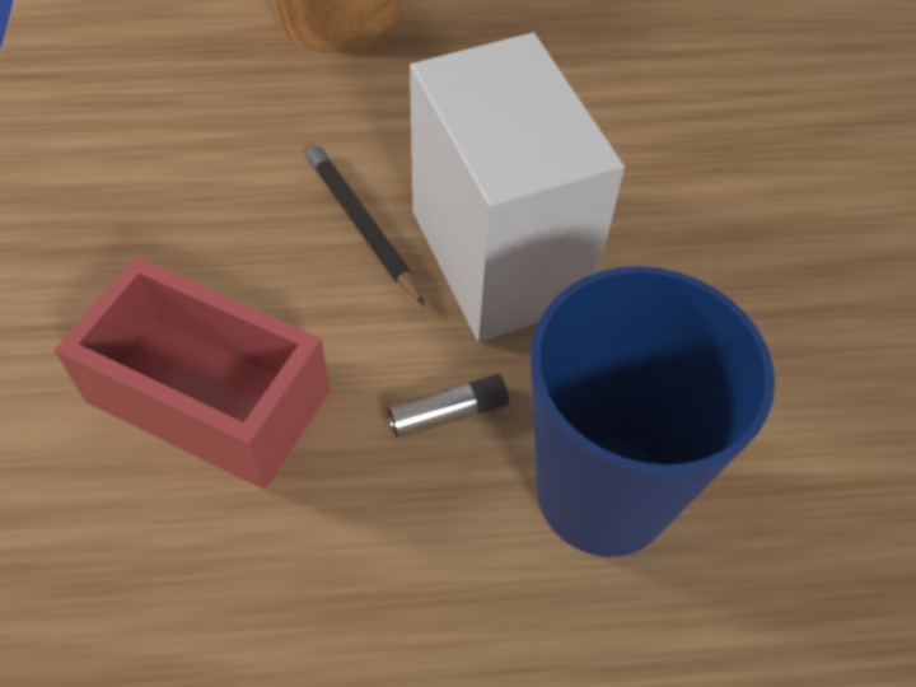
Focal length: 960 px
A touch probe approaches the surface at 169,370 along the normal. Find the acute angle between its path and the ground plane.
about 90 degrees
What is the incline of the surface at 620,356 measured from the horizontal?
about 83 degrees
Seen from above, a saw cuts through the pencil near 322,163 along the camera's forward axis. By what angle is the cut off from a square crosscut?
about 58 degrees
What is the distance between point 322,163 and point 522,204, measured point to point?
about 15 cm
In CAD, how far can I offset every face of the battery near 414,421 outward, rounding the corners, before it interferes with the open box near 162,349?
about 3 cm
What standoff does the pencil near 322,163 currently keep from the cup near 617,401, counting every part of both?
about 9 cm
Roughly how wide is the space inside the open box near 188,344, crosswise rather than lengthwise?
about 4 cm
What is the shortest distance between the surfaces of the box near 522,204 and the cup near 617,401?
about 5 cm
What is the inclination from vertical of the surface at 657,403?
about 7 degrees
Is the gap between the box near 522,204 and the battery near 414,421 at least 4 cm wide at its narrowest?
no
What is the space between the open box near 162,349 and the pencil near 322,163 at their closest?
about 6 cm
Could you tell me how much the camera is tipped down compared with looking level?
about 57 degrees
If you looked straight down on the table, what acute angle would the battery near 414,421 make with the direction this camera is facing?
about 68 degrees
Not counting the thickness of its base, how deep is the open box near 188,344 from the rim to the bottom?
about 4 cm
